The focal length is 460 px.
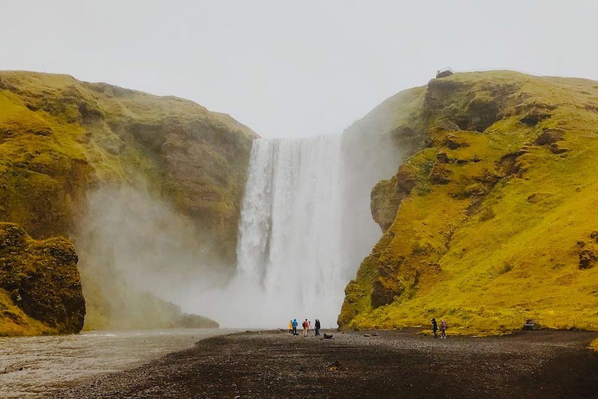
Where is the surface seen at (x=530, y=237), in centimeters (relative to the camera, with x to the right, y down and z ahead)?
(2072, 338, 4119)

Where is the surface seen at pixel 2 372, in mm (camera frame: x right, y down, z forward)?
(-11837, 6888, 18328)

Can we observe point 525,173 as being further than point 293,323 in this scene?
Yes

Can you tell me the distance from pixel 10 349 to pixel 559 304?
3481cm

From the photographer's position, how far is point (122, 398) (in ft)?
41.2

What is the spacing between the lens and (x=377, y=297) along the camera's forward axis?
1852 inches

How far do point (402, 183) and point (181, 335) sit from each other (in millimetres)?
32161

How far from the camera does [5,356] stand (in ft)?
79.7

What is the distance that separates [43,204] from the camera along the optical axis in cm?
6009

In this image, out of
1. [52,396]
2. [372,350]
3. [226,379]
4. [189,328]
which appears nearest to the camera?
[52,396]

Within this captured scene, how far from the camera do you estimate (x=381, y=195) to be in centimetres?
6412

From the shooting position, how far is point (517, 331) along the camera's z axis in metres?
29.0

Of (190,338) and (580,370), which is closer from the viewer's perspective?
(580,370)

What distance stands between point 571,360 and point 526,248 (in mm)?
23437

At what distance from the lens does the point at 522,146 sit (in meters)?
55.8

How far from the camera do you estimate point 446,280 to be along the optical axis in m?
43.5

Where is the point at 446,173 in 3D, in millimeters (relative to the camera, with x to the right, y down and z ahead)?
(18224, -3223, 56969)

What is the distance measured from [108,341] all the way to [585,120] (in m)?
59.6

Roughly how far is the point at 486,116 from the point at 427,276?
3440cm

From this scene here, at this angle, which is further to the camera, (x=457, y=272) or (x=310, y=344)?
(x=457, y=272)

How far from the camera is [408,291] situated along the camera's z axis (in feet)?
147

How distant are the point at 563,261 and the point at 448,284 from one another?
10.3 meters

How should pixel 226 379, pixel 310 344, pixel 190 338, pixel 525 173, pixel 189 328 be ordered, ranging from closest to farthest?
pixel 226 379
pixel 310 344
pixel 190 338
pixel 525 173
pixel 189 328
